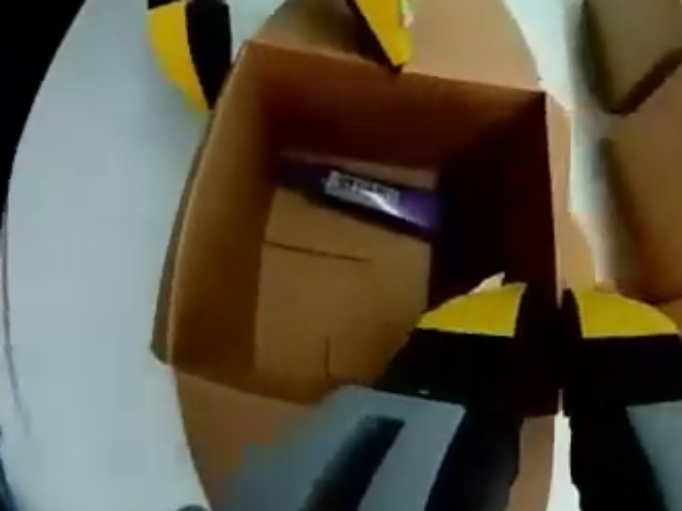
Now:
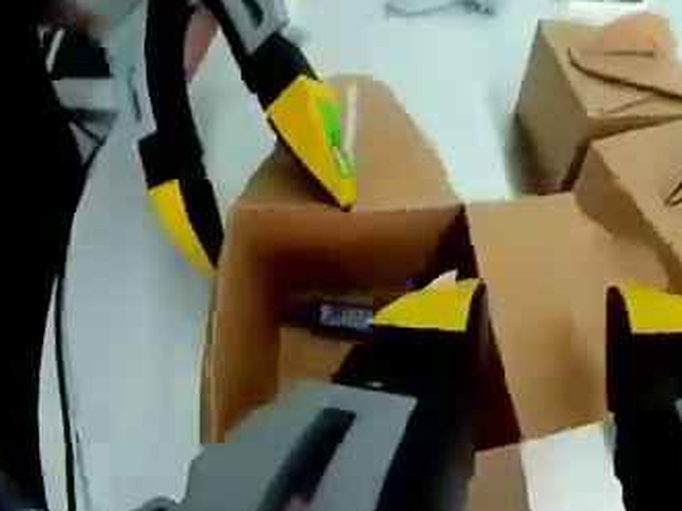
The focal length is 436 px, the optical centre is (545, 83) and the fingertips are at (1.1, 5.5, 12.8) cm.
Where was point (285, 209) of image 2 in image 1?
[314, 53]
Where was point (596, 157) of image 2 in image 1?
out of view
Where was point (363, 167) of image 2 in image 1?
[420, 24]
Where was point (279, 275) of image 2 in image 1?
[284, 126]
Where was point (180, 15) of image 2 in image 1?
out of view
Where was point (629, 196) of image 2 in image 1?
out of view
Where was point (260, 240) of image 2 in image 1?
[272, 83]
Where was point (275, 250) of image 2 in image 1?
[287, 98]
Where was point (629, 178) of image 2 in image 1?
out of view
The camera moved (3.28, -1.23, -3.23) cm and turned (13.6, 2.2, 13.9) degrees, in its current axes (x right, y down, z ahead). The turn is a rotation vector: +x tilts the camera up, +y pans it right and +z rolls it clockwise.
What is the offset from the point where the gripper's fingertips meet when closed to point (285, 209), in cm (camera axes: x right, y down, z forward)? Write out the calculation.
Match in image 1: (314, 53)
Lens distortion: too large to triangulate
Depth ≈ 14.0 cm
Right of the camera ≈ -10.0 cm
Down from the camera ≈ 4.8 cm
From the fingertips = (right, down, depth) − fingertips = (-10.0, 4.8, 14.0) − (1.1, 5.5, 12.8) = (-11.1, -0.7, 1.2) cm
Between the fingers? no
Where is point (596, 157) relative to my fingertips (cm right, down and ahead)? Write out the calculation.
Match in image 1: out of view, so can't triangulate
Depth ≈ 20.5 cm
Right of the camera = (x − centre x) × depth / focal length = (596 − 545) × 20.5 / 436 = 2.4 cm
Down from the camera = (y − centre y) × depth / focal length = (157 − 83) × 20.5 / 436 = 3.5 cm
From the fingertips = (right, down, depth) − fingertips = (2.4, 3.5, 20.5) − (1.1, 5.5, 12.8) = (1.3, -2.0, 7.7) cm
Between the fingers? no
